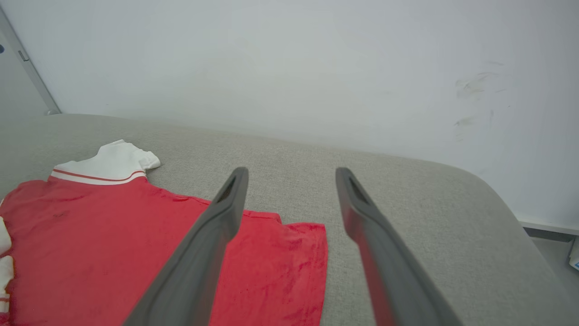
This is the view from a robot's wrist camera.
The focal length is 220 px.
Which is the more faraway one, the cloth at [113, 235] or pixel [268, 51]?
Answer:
Pixel [268, 51]
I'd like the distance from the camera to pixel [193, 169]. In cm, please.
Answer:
37.5cm
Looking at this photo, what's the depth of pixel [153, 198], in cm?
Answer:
31.3cm
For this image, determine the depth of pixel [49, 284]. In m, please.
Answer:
0.220m
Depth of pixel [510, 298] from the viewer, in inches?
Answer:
9.1in
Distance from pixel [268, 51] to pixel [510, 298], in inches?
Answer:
24.4in
